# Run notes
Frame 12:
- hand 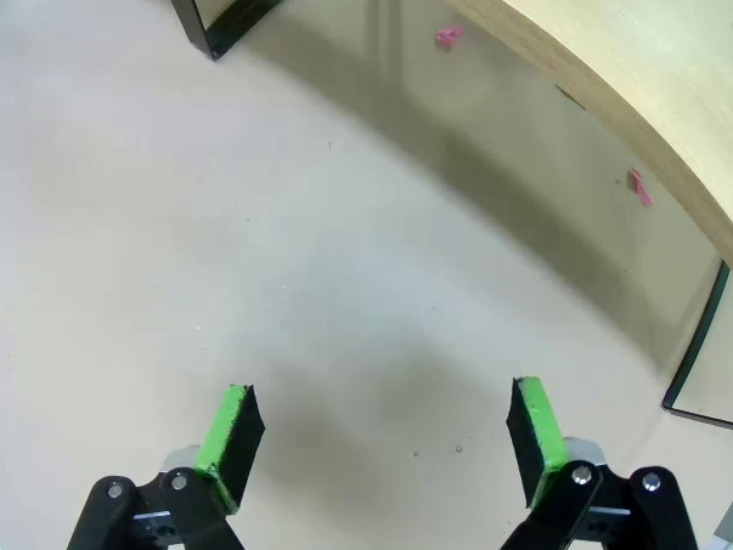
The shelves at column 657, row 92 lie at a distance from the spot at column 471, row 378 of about 187 millimetres.
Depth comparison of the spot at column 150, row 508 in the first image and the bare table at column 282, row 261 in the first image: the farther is the bare table at column 282, row 261 in the first image.
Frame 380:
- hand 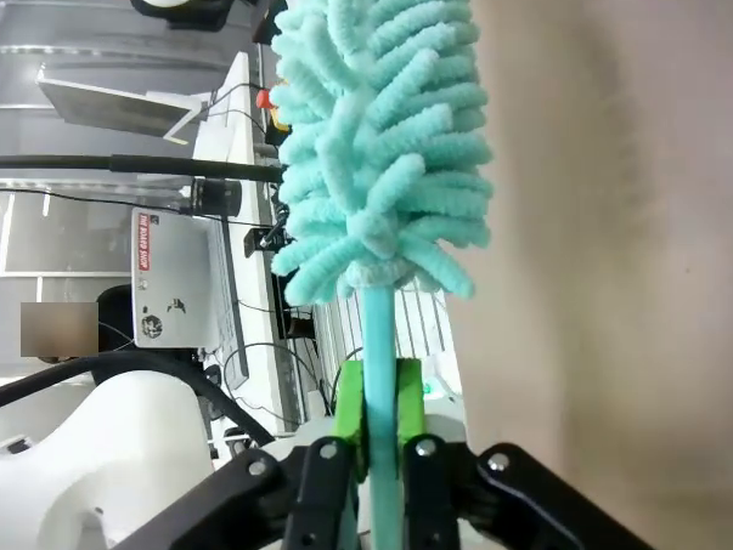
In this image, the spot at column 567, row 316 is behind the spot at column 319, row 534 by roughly 166 millimetres.
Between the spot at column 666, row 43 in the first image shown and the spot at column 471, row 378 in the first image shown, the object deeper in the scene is the spot at column 471, row 378 in the first image shown.
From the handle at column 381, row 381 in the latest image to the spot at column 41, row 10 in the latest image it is 4252 millimetres.
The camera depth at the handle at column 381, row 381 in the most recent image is 126 millimetres.
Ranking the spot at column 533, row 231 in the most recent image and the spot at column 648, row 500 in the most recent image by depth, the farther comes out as the spot at column 533, row 231 in the most recent image.
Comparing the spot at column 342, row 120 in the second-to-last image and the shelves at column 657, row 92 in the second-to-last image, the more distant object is the spot at column 342, row 120 in the second-to-last image.
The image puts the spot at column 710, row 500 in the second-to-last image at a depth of 258 millimetres.
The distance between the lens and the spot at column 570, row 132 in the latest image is 234 millimetres.
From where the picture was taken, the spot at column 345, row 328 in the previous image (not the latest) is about 242 millimetres away.
